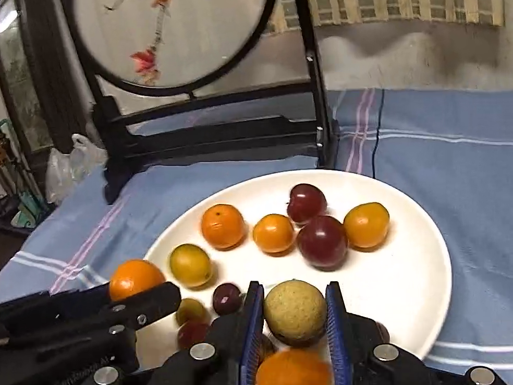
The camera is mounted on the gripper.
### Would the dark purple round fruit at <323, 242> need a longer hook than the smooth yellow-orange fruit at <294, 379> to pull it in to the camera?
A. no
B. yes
B

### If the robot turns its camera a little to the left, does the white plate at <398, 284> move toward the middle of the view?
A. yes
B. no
B

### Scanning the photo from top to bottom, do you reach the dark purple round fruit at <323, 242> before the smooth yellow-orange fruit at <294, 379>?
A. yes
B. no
A

